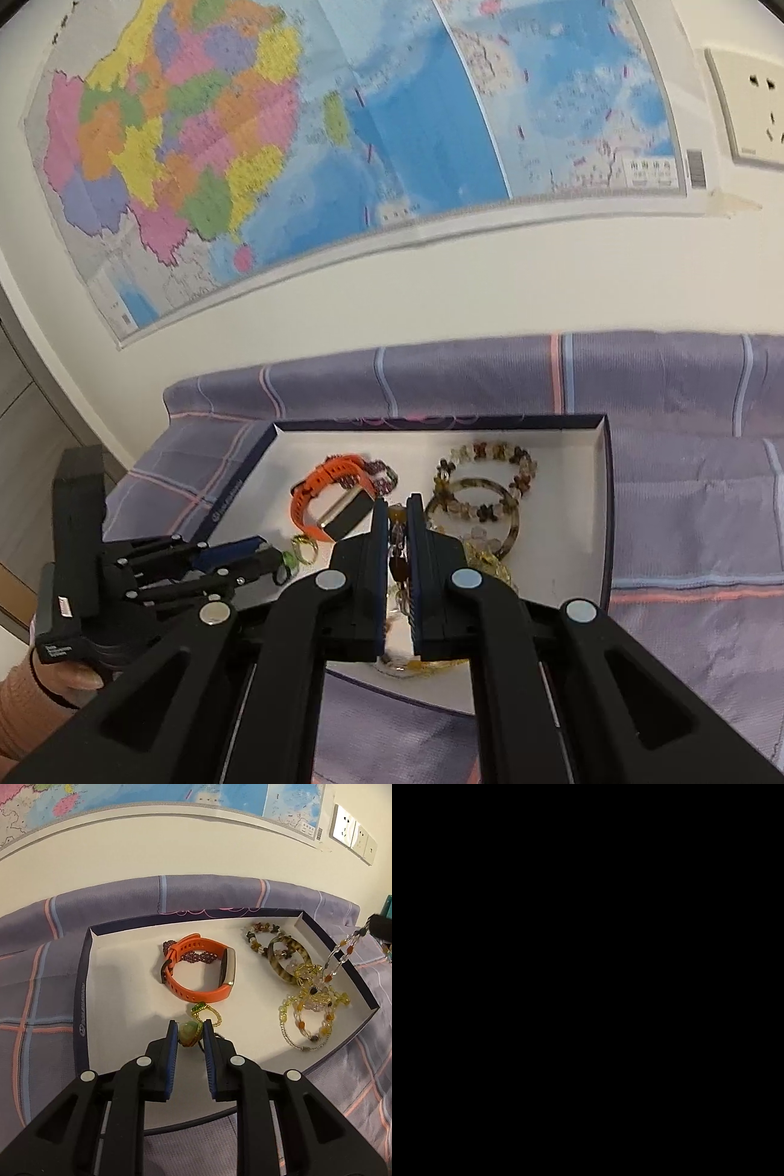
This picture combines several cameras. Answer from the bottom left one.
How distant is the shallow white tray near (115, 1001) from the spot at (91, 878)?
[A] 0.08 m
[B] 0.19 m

[B]

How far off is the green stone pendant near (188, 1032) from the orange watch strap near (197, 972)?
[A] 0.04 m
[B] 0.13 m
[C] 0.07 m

[C]

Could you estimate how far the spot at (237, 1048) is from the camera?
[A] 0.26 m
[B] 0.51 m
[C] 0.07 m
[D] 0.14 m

[D]

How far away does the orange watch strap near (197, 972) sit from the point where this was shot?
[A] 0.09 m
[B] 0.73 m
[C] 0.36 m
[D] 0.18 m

[D]

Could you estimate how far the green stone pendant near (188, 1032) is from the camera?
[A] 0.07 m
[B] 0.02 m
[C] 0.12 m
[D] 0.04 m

[C]

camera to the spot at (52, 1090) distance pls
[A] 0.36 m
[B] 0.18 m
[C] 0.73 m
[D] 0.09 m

[D]

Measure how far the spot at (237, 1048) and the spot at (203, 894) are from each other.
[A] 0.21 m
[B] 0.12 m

[A]

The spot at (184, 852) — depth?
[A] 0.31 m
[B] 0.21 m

[B]

